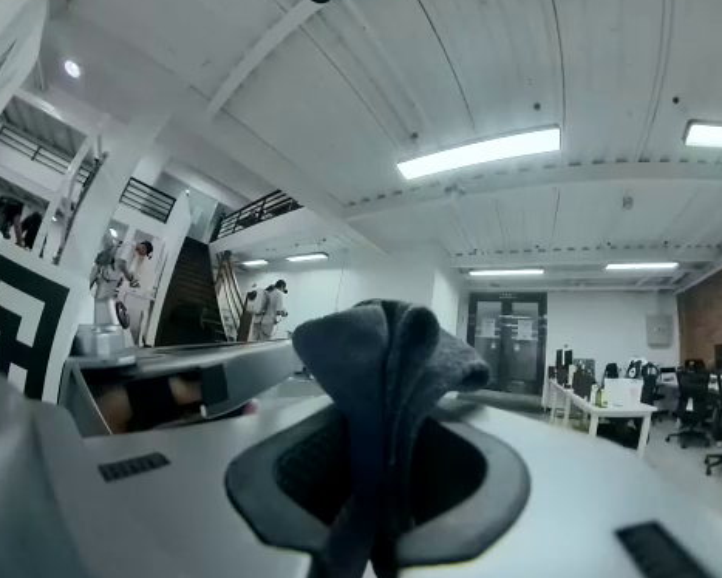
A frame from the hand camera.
(1) Does the camera see the surface at (408, 98) at a greater distance than the surface at (343, 299)?
Solution: no
(2) Does the camera see the surface at (378, 203) at a greater distance than the surface at (503, 193)?
Solution: yes
(3) Does the camera see the surface at (364, 183) at a greater distance than the surface at (294, 136)?
Solution: yes
(4) Compute the depth of the surface at (588, 172) in camera coordinates. Use meters. Number only.
Solution: 1.38
(5) How long would a straight line from the surface at (364, 183) to the surface at (294, 136) be, in meters? Number only.
Solution: 0.96
(6) How far is the surface at (588, 172) from the surface at (408, 98), in meters? Number only.
Solution: 1.75
